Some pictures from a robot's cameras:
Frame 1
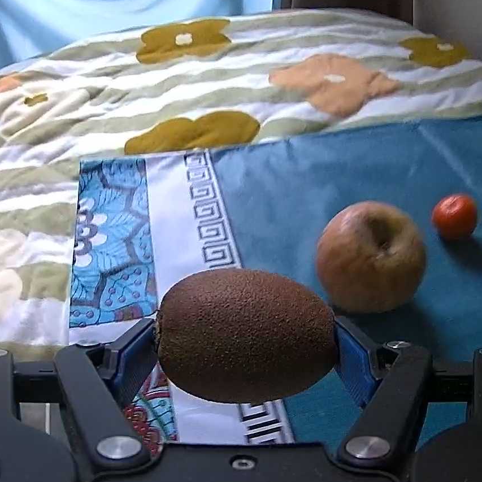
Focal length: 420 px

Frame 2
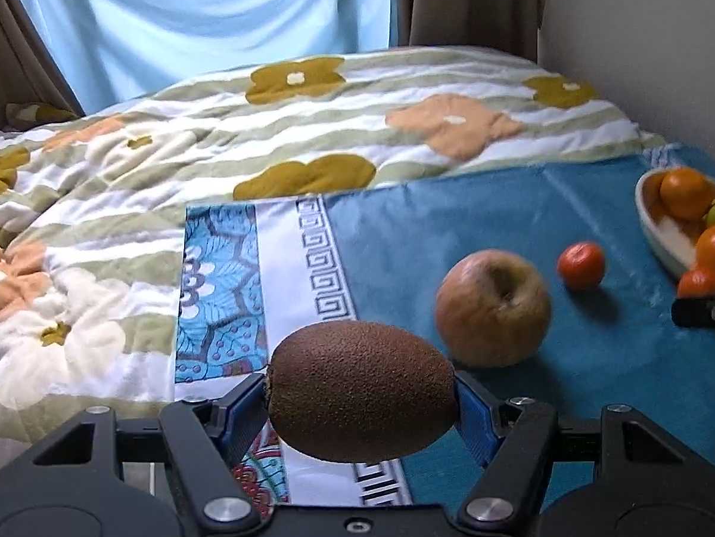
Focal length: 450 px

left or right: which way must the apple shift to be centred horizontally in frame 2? left
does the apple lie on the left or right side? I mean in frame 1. right
